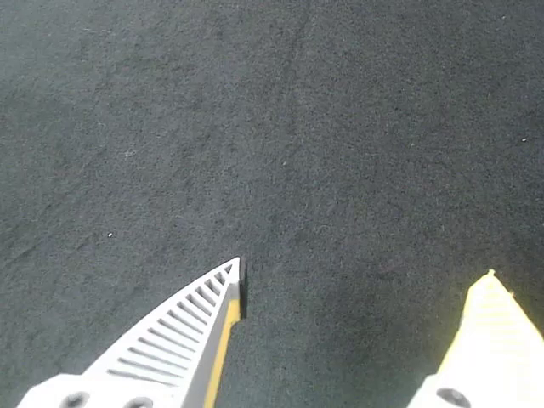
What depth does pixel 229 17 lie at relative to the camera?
259 millimetres

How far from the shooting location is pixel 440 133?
217mm

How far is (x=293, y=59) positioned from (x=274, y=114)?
41 millimetres

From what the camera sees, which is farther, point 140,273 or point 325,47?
point 325,47

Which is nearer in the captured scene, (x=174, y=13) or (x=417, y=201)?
(x=417, y=201)

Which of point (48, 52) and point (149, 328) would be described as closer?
point (149, 328)

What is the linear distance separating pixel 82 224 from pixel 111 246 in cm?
2.3

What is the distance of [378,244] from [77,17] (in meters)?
0.25

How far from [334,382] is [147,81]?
0.665 ft

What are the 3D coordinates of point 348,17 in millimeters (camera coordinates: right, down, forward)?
(56, -117, 252)

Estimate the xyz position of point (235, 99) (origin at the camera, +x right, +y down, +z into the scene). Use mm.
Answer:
(-17, -61, 236)

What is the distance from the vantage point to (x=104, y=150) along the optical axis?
23.2cm

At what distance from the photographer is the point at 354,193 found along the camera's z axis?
209 millimetres

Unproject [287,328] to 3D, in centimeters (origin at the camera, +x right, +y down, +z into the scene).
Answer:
(1.2, 6.3, 18.8)

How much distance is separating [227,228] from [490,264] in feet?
0.44

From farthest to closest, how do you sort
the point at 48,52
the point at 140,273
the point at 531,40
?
the point at 48,52, the point at 531,40, the point at 140,273

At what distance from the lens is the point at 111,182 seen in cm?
22.4

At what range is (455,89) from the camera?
8.92 inches

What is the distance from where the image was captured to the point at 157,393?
0.07m

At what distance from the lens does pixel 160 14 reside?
10.41 inches

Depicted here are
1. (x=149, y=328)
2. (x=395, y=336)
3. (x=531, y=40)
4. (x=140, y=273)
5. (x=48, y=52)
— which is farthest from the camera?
(x=48, y=52)

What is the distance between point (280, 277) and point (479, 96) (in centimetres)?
15.5

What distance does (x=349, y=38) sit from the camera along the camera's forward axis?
0.25 meters
